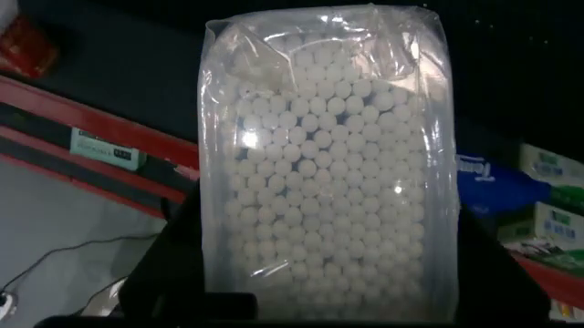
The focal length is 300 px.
Measure the straight-line distance from pixel (153, 98) to pixel (81, 278). I need it in inches. A rough figure will do. Number only.
44
Measure the straight-line distance from pixel (85, 279) to pixel (18, 185). I need it in inches. A rough figure will do. Number only.
20
Measure the straight-line distance from pixel (123, 236) to pixel (504, 207). I need it in inches. A rough figure will do. Number only.
50
How far does pixel (81, 278) lie from the point of view of this shot in inches? A rough figure will do. Number only.
46
Which one is more in the foreground, pixel (153, 98) or pixel (504, 207)?
pixel (504, 207)
Compute the depth of pixel (123, 236) in camera coordinates. I need it in inches. A rough figure will do. Number only.
47
